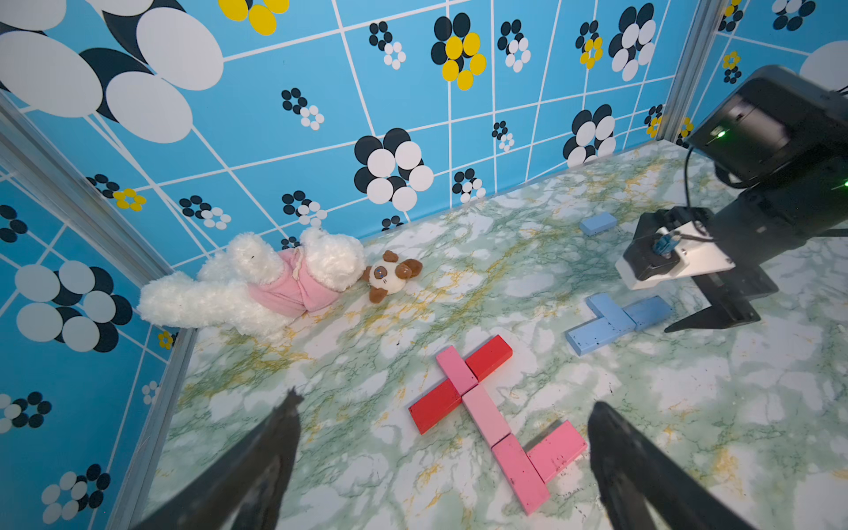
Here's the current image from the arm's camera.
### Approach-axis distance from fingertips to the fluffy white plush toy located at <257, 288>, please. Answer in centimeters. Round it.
Approx. 28cm

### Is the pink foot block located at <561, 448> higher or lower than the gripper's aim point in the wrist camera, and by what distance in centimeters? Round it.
Down: 23cm

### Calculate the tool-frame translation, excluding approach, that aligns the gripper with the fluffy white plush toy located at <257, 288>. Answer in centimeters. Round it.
Left: 25cm and down: 14cm

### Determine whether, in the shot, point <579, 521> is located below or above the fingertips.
Below

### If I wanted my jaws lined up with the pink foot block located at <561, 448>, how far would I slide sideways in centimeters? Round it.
Right: 13cm

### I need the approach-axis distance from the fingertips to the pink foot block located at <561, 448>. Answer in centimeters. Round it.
Approx. 13cm

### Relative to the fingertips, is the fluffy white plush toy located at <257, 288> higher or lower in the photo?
Higher

